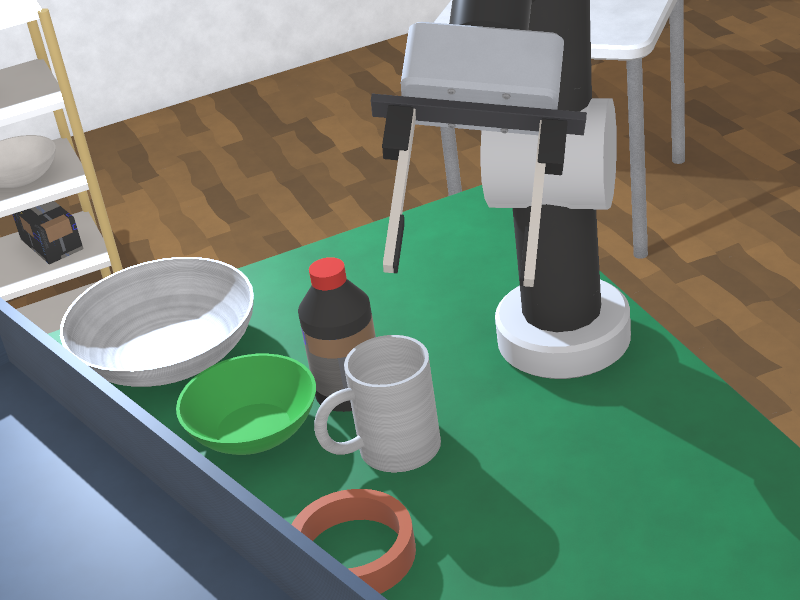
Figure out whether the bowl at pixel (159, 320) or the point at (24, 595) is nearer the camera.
The point at (24, 595).
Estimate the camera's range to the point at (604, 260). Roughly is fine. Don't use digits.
Two hundred seventy-eight centimetres.
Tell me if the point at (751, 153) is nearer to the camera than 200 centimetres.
No.
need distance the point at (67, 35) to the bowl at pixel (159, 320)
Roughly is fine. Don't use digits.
Two hundred twenty-four centimetres.
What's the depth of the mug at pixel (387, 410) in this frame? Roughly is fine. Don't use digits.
One hundred ten centimetres.
